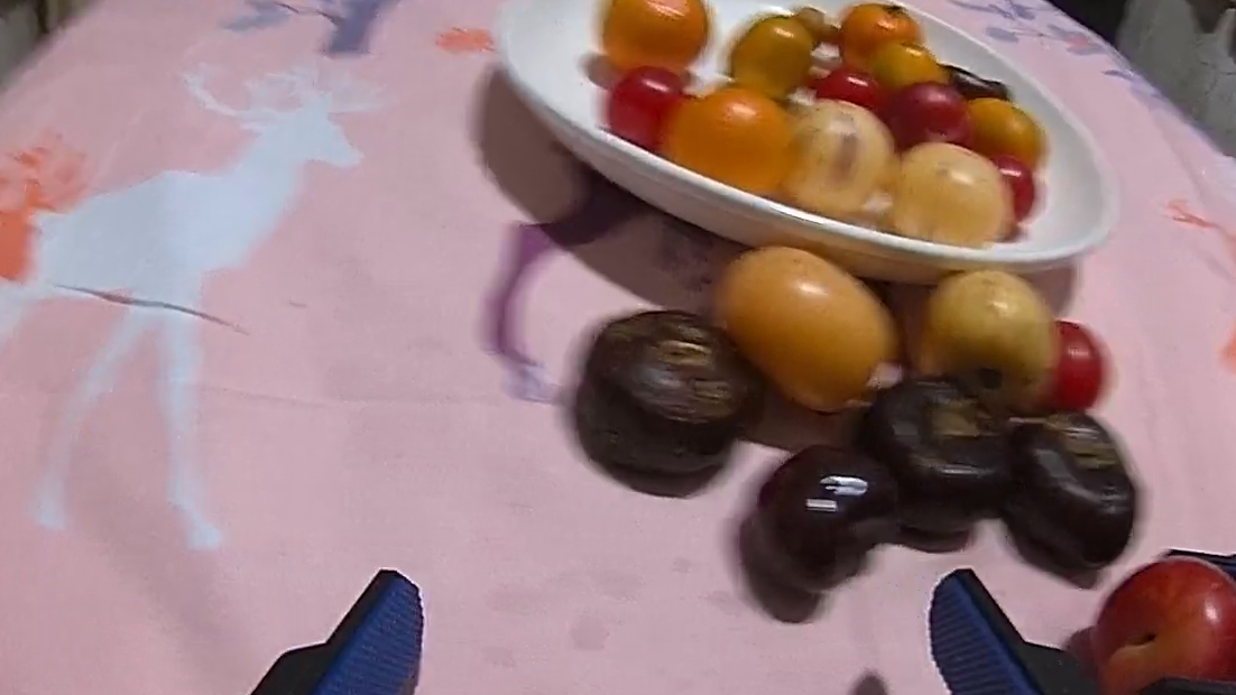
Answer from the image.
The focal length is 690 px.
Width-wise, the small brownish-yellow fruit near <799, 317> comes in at 4.4 centimetres.
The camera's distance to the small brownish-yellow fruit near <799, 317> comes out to 15.4 centimetres.
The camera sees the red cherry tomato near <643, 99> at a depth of 20.7 centimetres.
